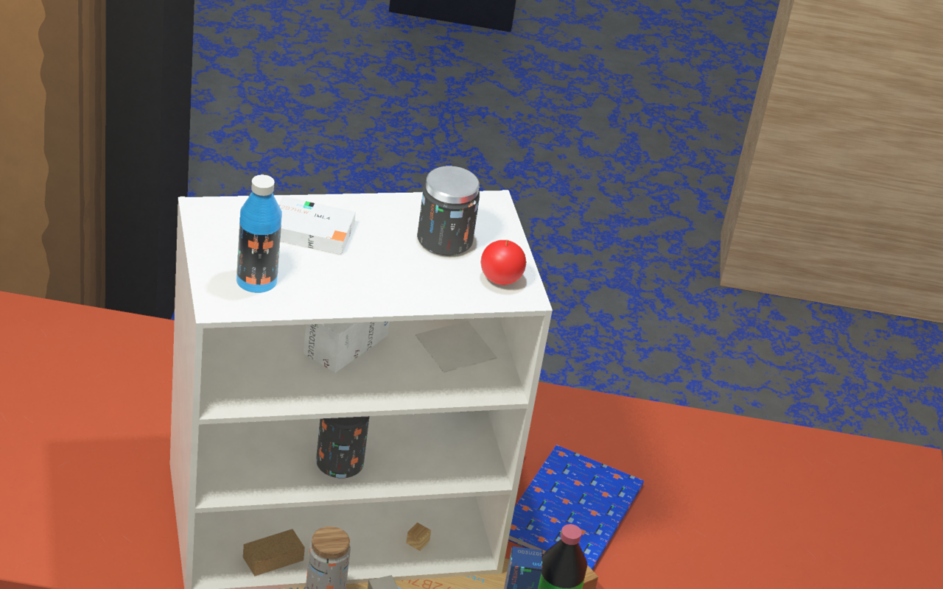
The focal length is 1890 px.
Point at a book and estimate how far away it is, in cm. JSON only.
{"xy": [574, 502], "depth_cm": 317.1}
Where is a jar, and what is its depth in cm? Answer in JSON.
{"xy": [449, 210], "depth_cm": 271.2}
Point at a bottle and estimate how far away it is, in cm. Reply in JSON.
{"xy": [259, 238], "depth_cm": 259.0}
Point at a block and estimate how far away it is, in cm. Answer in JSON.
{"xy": [418, 536], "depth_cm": 303.0}
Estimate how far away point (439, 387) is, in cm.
281.3
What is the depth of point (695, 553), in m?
3.131
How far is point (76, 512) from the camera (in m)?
3.033
